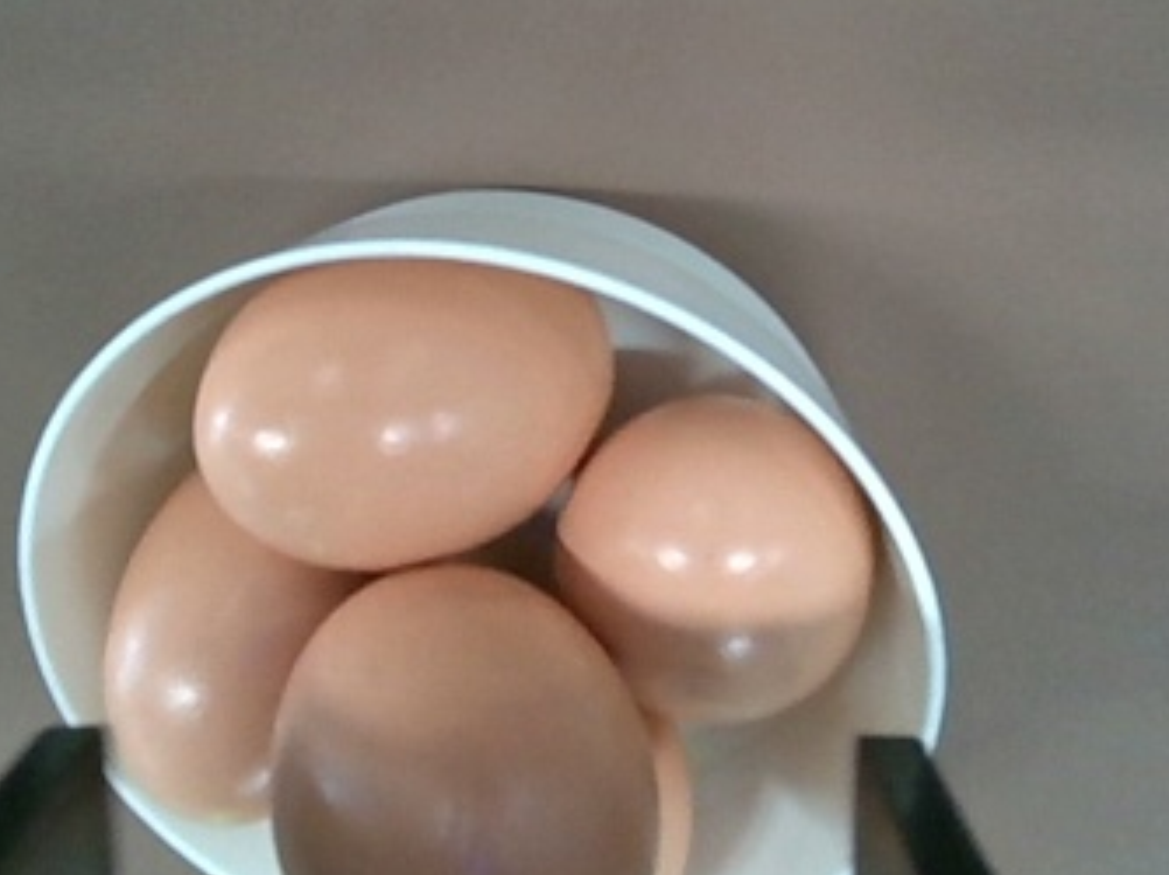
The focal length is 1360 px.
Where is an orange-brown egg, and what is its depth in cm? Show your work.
Location: (460, 799)
Opposite edges: (274, 799), (656, 799)
Span in the image = 656 - 274 = 382 px
True span ≈ 4.3 cm
Depth = focal length * true span / span in the image = 1360 * 4.3 / 382 = 15.3 cm
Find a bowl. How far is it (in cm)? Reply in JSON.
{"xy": [771, 782], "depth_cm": 18.6}
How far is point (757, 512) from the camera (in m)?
0.16
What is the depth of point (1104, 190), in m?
0.18
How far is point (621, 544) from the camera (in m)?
0.17
